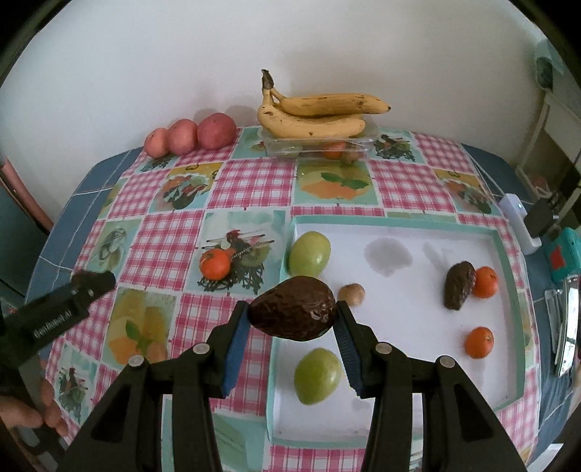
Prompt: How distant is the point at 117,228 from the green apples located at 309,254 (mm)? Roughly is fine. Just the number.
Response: 349

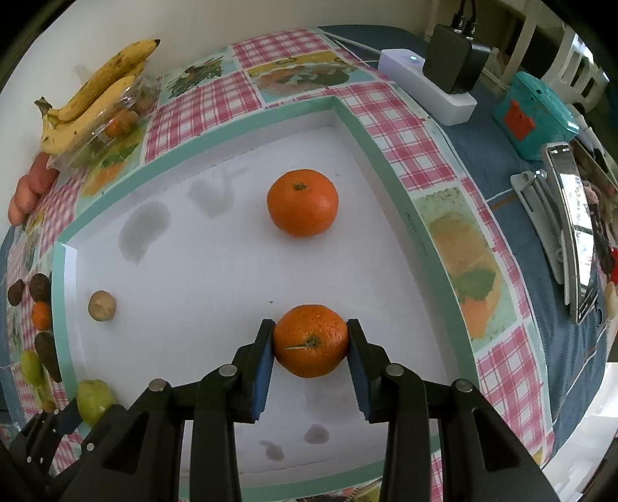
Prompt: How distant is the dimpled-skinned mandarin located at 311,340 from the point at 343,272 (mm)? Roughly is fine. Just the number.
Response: 51

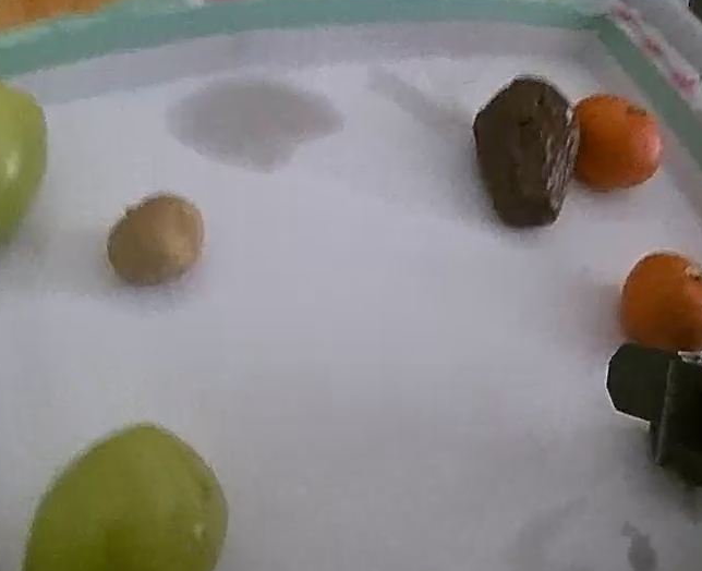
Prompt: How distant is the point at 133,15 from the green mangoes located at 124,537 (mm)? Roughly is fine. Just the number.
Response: 175

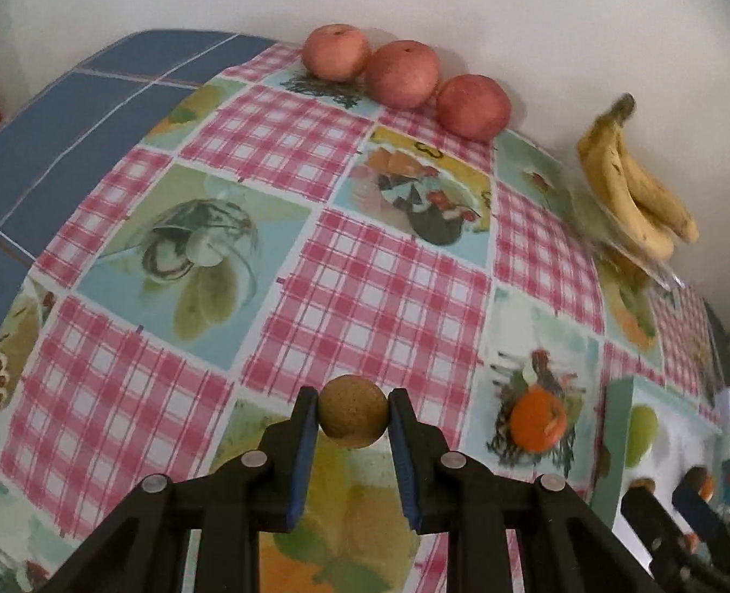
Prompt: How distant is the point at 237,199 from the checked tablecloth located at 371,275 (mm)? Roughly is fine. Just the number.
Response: 100

